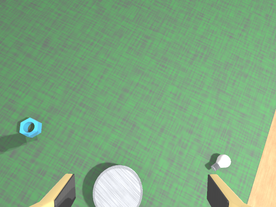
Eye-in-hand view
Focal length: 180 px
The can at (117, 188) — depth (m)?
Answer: Somewhere near 0.312 m.
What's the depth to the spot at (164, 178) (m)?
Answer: Estimated at 0.353 m.
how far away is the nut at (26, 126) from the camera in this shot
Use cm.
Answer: It's about 35.7 cm away.
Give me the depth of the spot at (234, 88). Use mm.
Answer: Somewhere near 413 mm.
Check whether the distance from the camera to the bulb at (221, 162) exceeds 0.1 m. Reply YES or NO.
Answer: YES
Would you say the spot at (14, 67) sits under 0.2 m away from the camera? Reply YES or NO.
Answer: NO
